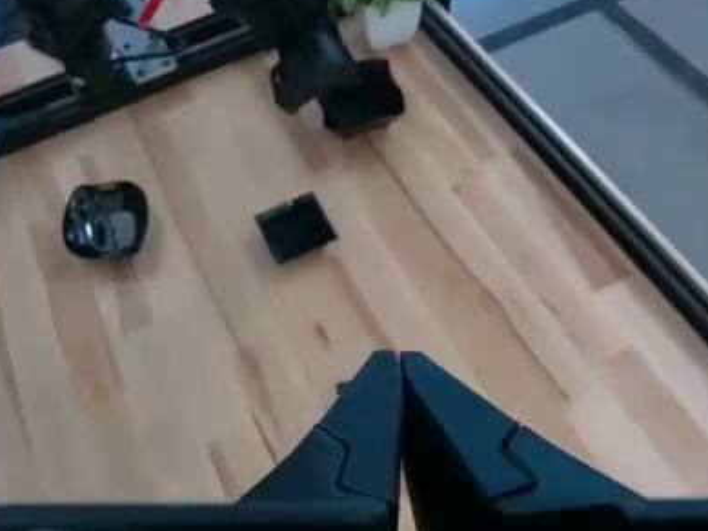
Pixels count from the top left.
In three-dimensional space, how far apart are the surface at [685, 453] and the surface at [66, 420]? Use centimetres. Roughly is fine. Number only.
Answer:
50
Where along the depth axis is the surface at [572, 173], counting from the camera? Use centimetres. Roughly is fine. Number only.
Answer:
58
is the surface at [253, 410] closer than 100 centimeters to the camera
(yes/no)
Answer:
yes
Let me check the distance from the surface at [253, 410] to the surface at [313, 324]. Use centimetres. Roughly is fine. Number only.
Answer:
9
Compute the norm of the vector from the surface at [572, 173] to the surface at [668, 215]. Use centimetres. Roughly is fine. Number only.
Answer:
113
Quick one: depth of the surface at [66, 420]? Use centimetres. Roughly is fine. Number only.
Answer:
50
